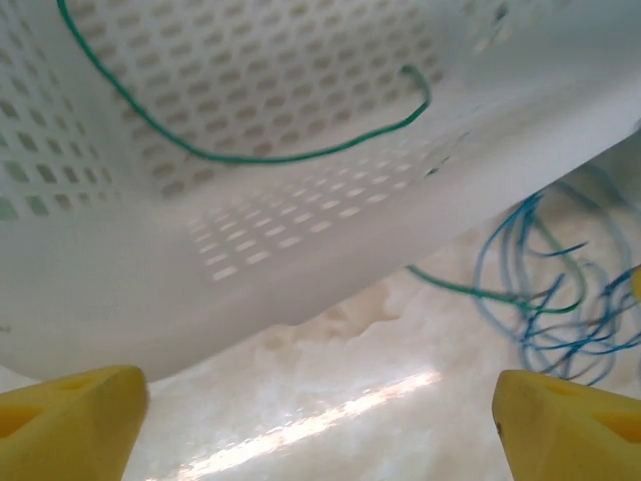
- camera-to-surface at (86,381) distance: 8.2 centimeters
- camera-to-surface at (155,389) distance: 19.0 centimeters
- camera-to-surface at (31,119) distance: 12.5 centimeters
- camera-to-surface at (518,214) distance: 25.2 centimeters
